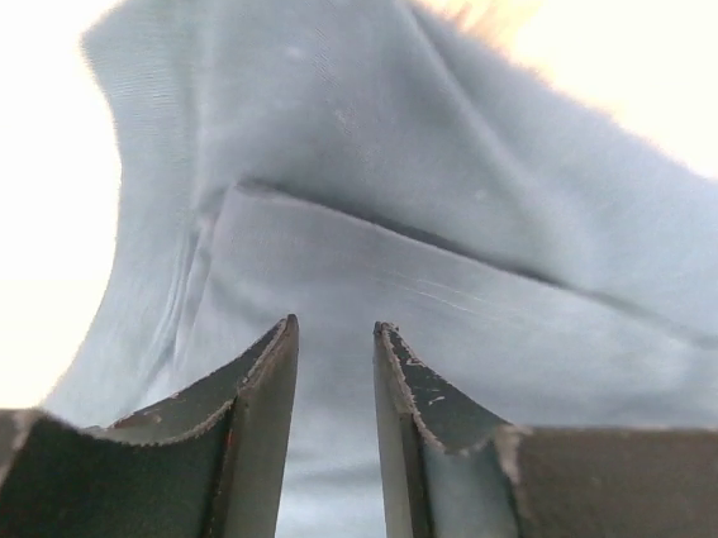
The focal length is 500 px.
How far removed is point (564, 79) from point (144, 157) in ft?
0.474

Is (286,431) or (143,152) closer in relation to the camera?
(286,431)

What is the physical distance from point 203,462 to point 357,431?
0.525 feet

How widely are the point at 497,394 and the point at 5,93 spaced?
0.210 m

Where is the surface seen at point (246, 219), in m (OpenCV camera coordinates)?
(-0.040, -0.017, 0.175)

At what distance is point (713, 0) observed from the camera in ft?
0.543

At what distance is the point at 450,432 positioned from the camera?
0.233ft

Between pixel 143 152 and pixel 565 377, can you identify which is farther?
pixel 565 377

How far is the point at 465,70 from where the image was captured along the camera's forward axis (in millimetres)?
165

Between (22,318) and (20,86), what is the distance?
0.267 ft

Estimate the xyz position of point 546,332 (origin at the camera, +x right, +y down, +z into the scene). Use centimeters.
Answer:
(7.7, 2.6, 20.3)

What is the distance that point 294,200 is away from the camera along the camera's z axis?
0.571 feet

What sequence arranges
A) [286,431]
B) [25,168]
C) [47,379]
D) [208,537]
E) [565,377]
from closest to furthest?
1. [208,537]
2. [286,431]
3. [25,168]
4. [47,379]
5. [565,377]

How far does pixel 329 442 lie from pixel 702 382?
0.167 meters

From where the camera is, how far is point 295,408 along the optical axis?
0.204m

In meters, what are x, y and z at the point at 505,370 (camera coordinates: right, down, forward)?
(0.061, 0.042, 0.207)

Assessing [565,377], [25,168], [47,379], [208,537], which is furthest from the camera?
[565,377]

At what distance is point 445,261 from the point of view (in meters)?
0.188

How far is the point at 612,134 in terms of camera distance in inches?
6.99

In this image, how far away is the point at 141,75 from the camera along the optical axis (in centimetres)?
15.6

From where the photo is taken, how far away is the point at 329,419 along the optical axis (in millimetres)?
207

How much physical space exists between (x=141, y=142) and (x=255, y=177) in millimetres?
39

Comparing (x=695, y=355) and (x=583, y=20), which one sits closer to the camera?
(x=583, y=20)
